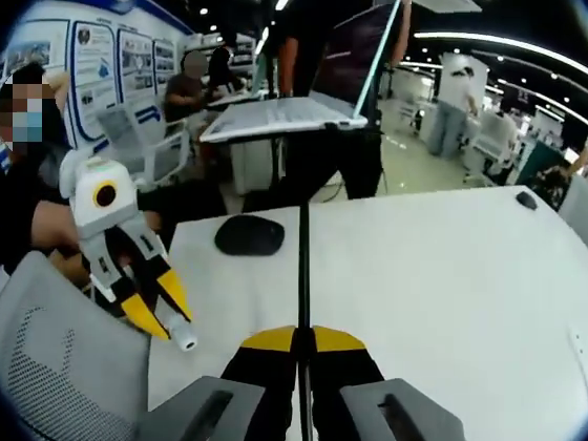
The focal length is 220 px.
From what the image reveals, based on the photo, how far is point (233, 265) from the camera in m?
0.289

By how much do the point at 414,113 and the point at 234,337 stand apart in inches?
192.92

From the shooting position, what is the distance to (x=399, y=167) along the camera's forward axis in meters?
2.612

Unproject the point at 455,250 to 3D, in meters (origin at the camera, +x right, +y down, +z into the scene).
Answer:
(0.265, 0.050, 0.294)

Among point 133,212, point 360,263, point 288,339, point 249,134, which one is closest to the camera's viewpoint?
point 288,339

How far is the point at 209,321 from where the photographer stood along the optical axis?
0.218m

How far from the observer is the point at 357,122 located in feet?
1.051

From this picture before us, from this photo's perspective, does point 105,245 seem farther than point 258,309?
No

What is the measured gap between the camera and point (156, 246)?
195 mm

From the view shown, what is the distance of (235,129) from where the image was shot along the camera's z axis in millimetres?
329

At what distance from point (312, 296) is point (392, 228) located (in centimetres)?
18.9

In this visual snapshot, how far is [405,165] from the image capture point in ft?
8.776

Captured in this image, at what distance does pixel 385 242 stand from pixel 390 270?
5.9 cm

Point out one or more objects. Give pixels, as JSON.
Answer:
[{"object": "wall posters", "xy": [107, 58]}]

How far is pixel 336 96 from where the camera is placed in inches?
15.58

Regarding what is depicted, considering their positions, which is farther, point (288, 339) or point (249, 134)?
point (249, 134)

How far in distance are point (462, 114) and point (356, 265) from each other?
3554 millimetres

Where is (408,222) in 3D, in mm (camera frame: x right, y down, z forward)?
(205, 3, 359)
